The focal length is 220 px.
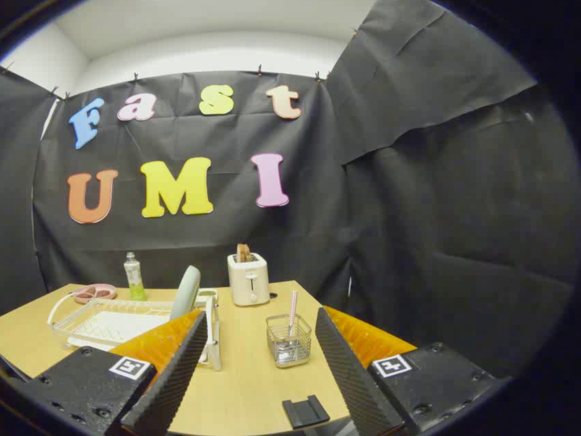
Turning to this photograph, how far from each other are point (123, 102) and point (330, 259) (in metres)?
1.59

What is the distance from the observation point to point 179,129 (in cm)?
95.7

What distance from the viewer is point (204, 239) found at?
974 millimetres

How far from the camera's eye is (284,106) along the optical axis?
112.5 cm

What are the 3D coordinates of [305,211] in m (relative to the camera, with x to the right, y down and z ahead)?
(0.078, -0.041, 1.140)

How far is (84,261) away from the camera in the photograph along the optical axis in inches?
28.73

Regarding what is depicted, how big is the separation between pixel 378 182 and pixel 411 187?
20.3 centimetres

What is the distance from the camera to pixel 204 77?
1.00m

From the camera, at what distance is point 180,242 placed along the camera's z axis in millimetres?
939

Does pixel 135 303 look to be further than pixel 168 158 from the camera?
No

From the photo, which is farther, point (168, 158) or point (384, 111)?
point (168, 158)

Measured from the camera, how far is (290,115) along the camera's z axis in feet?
3.71

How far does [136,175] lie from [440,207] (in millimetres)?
1278

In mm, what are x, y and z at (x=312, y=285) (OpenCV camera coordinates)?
(121, 403, 1103)

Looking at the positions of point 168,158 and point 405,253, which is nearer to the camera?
point 405,253

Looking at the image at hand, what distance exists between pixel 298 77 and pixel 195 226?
49.16 inches

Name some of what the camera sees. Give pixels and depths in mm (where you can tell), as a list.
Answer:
- pink dish (95, 293): 576 mm
- pink striped handle (292, 311)
- wooden table (243, 392)
- small wire basket (289, 341)
- small black holder (304, 411)
- green-capped bottle (134, 277): 632 mm

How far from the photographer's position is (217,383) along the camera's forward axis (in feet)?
0.87
